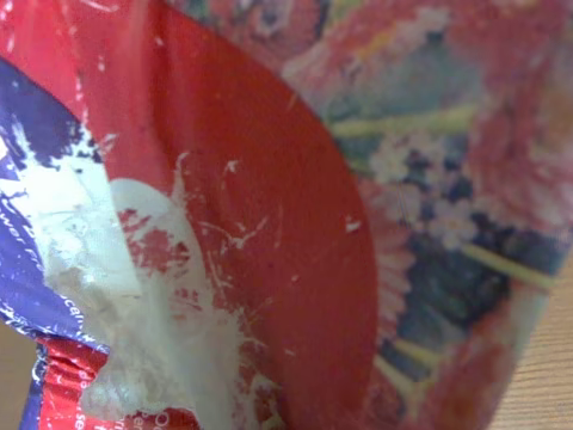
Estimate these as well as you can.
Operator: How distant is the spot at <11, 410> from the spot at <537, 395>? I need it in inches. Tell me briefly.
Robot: Somewhere around 13.0 inches.
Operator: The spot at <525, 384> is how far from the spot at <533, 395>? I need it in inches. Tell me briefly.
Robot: Around 0.4 inches.
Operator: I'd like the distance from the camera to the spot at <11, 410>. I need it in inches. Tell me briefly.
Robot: Roughly 9.8 inches.
